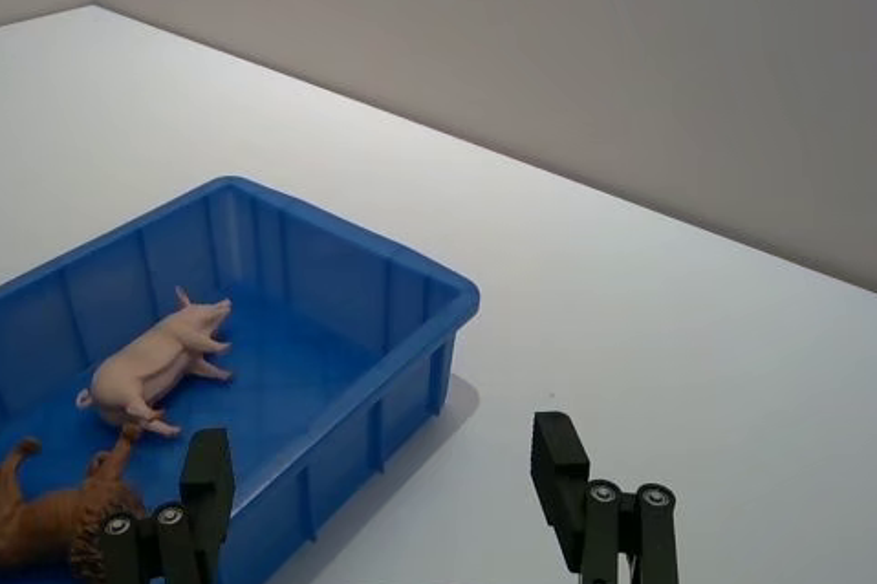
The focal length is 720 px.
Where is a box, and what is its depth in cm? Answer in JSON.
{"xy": [341, 328], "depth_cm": 40.9}
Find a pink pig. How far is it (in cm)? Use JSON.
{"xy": [134, 379], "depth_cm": 34.4}
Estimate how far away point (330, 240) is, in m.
0.38
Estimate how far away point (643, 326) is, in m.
0.43
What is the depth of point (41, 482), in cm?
32.8
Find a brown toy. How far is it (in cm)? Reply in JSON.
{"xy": [17, 531], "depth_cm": 27.8}
